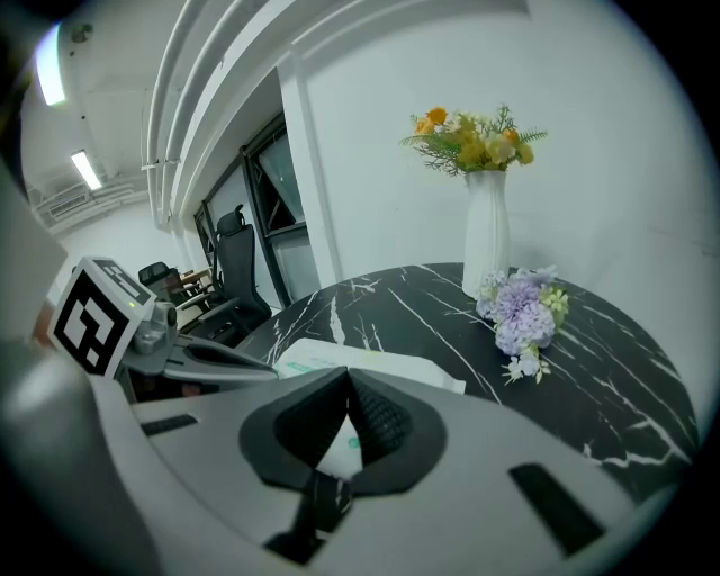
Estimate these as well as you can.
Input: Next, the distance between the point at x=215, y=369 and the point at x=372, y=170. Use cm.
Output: Roughly 67.8 centimetres in a straight line.
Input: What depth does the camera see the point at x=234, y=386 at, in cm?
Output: Close to 11.4 centimetres.
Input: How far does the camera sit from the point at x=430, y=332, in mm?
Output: Roughly 247 millimetres from the viewpoint.
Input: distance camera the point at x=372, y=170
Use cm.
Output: It's 53.8 centimetres away.
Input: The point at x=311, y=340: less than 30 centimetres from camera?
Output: yes
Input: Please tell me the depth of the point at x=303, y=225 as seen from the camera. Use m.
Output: 1.133 metres from the camera.
